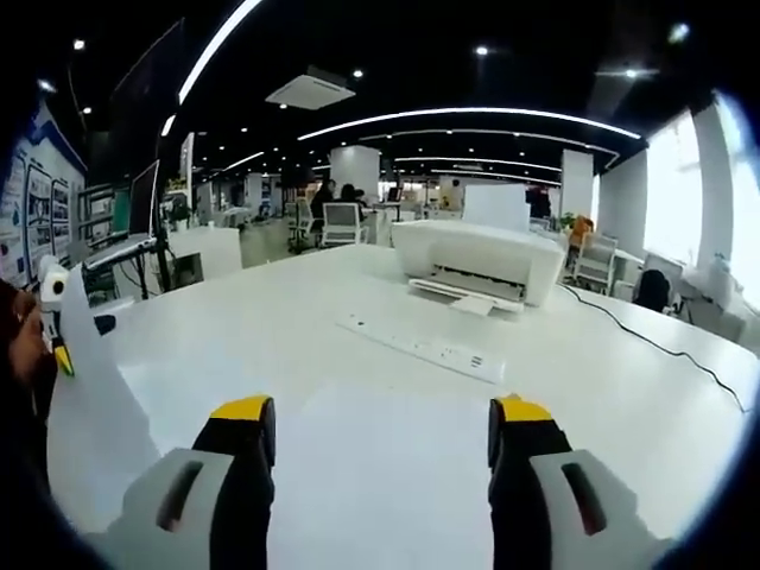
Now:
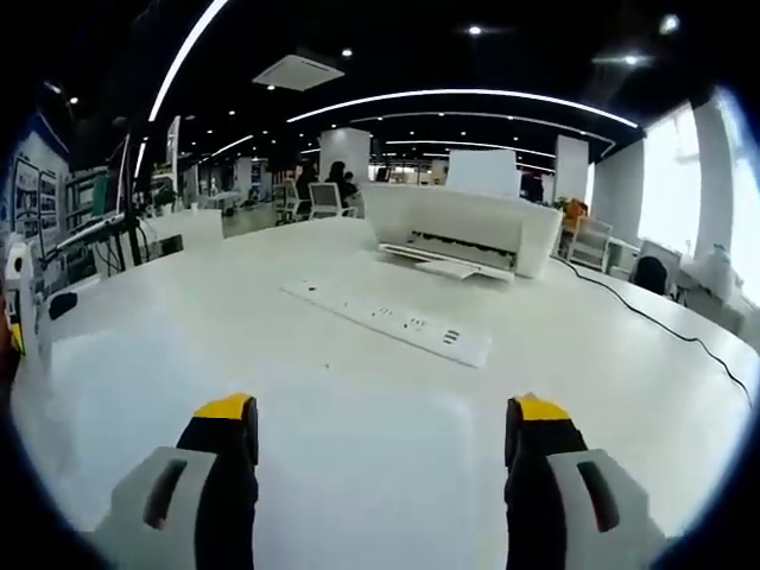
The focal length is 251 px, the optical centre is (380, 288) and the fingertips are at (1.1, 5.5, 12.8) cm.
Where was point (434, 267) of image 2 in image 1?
[463, 307]
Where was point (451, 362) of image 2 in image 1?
[478, 381]
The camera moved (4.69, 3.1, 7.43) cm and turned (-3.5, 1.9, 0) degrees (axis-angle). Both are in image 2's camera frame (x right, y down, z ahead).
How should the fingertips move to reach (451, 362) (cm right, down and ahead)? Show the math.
Same point in image 1: (478, 381)
Lens distortion: too large to triangulate
Estimated depth ~ 21.6 cm
Right of the camera ~ 6.5 cm
Down from the camera ~ 6.8 cm
From the fingertips = (right, down, depth) - fingertips = (6.5, 6.8, 21.6) - (1.1, 5.5, 12.8) = (5.4, 1.3, 8.8) cm
Would the fingertips close on that exact spot? no
